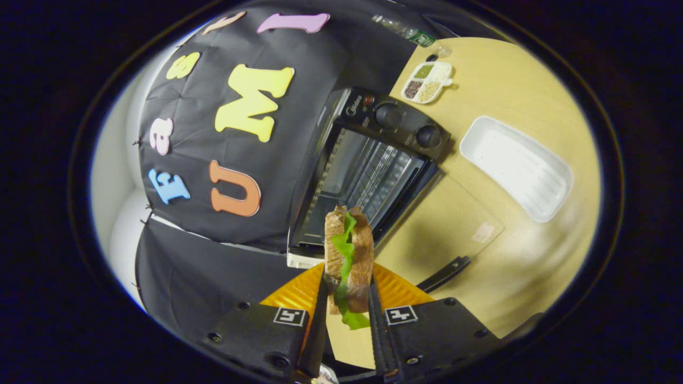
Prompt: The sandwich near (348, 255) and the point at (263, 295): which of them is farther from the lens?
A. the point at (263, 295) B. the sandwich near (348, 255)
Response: A. the point at (263, 295)

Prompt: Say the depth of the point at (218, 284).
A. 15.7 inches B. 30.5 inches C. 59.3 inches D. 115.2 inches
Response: B. 30.5 inches

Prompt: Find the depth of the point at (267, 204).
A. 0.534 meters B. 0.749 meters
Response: B. 0.749 meters

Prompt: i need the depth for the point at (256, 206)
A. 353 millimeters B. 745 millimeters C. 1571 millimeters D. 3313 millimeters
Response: B. 745 millimeters

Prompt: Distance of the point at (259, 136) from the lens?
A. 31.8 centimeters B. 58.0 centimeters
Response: B. 58.0 centimeters

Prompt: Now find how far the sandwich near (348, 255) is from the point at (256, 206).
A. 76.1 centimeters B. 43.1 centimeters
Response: A. 76.1 centimeters

